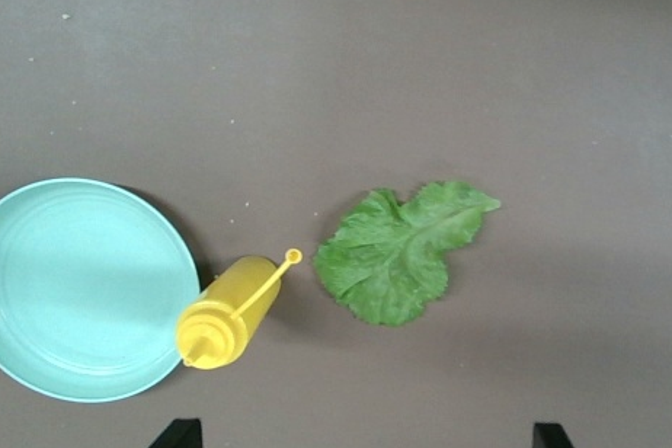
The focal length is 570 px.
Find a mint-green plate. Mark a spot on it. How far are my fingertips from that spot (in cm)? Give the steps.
Where the fingertips would meet: at (372, 435), depth: about 16.4 cm
Mint-green plate: at (77, 278), depth: about 49.4 cm
Forward = object depth - fingertip depth = 49.4 - 16.4 = 33.0 cm
Right of the fingertips: about -28.2 cm
Down from the fingertips: about -1.8 cm
Straight-line distance = sqrt(forward^2 + right^2 + down^2) = sqrt(33.0^2 + (-28.2)^2 + (-1.8)^2) = 43.4 cm
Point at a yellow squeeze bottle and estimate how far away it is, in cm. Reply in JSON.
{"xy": [217, 326], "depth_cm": 36.1}
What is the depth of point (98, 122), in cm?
47.7
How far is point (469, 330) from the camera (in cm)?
53.0
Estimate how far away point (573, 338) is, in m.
0.538
